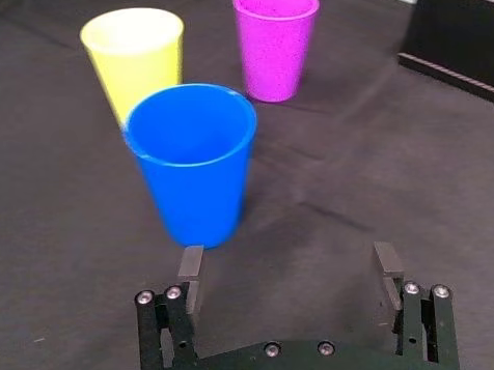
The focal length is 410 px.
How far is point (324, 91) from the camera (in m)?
0.367
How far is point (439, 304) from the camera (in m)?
0.146
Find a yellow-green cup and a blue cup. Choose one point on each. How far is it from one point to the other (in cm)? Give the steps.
Yellow-green cup: pixel (118, 34), depth ~ 29.2 cm
Blue cup: pixel (190, 131), depth ~ 24.0 cm
Offset across the image ~ 9.2 cm
Depth offset = 29.2 - 24.0 = 5.2 cm
Straight-line distance = sqrt(offset across the image**2 + depth offset**2) = sqrt(9.2**2 + 5.2**2) = 10.6 cm
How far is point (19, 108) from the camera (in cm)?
33.4
